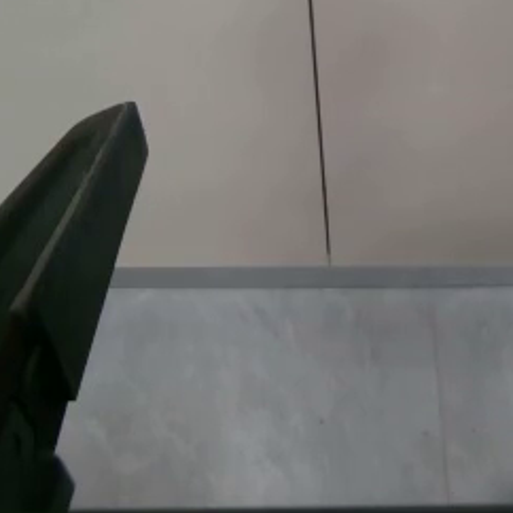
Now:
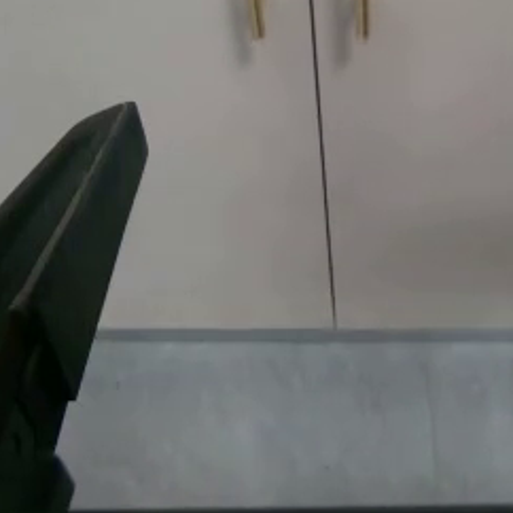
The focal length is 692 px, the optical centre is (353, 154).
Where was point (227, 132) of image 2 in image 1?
[203, 14]
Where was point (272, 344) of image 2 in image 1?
[261, 291]
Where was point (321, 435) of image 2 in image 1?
[314, 386]
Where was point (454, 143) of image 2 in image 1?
[465, 28]
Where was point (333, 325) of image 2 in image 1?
[328, 263]
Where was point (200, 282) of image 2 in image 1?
[177, 209]
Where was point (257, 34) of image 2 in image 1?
out of view
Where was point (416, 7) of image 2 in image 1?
out of view
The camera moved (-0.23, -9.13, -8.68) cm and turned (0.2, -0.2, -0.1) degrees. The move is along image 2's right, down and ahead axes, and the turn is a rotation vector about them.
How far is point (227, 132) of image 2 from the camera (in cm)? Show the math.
Match in image 1: (203, 14)
Lens distortion: small
Without the rotation = (203, 14) rotated by (-0.2, 0.2, 0.1) degrees = (206, 16)
Disparity in y = 16 - 132 = -116 px
Pixels from centre = 16 - 154 = -138 px
Depth = (focal length * move down - pixels from centre * move ahead) / disparity = (692 * (-9.13) - (-138) * (-8.68)) / (-116) = (-6317.96 - 1197.84) / (-116) = -7515.8 / (-116) = 64.8 cm
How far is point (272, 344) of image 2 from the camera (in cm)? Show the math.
Match in image 1: (261, 291)
Lens distortion: small
Without the rotation = (261, 291) rotated by (-0.2, 0.2, 0.1) degrees = (263, 293)
Disparity in y = 293 - 344 = -51 px
Pixels from centre = 293 - 154 = 139 px
Depth = (focal length * move down - pixels from centre * move ahead) / disparity = (692 * (-9.13) - 139 * (-8.68)) / (-51) = (-6317.96 - (-1206.52)) / (-51) = -5111.44 / (-51) = 100.2 cm
